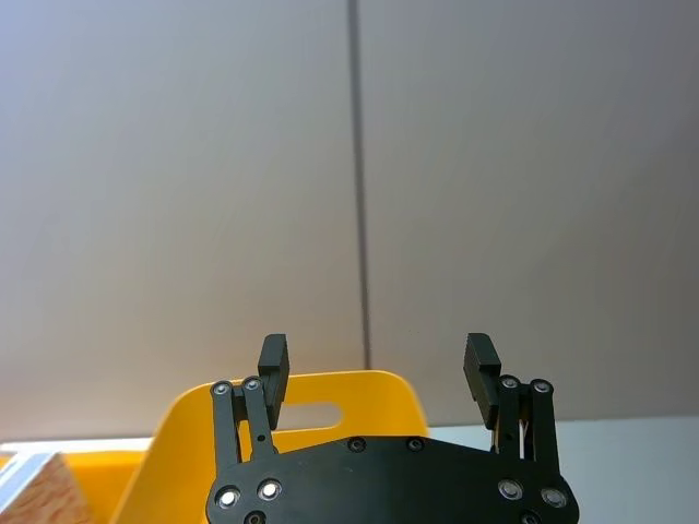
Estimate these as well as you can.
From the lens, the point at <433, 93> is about 33.8cm away.
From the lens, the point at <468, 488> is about 11.0cm away.
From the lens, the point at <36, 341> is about 42.8cm away.
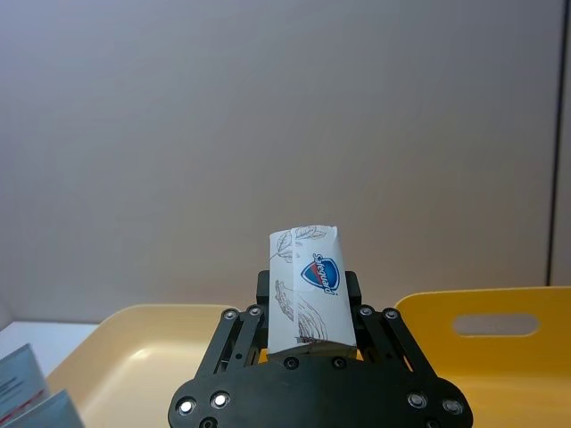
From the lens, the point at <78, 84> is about 44.5cm away.
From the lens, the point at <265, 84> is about 37.8cm away.
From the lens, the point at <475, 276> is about 41.4cm away.
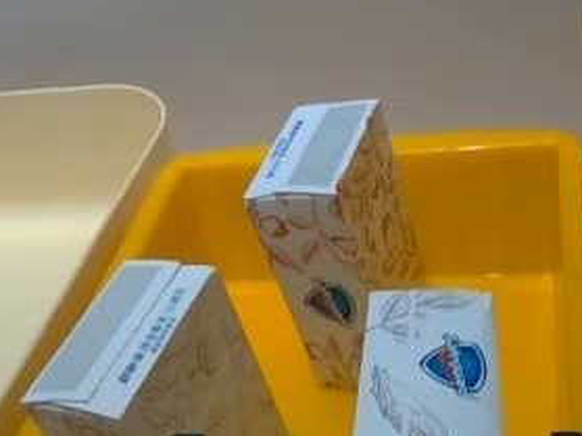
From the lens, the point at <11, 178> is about 48.4cm away.
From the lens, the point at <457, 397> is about 18.9cm away.
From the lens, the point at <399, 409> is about 18.9cm away.
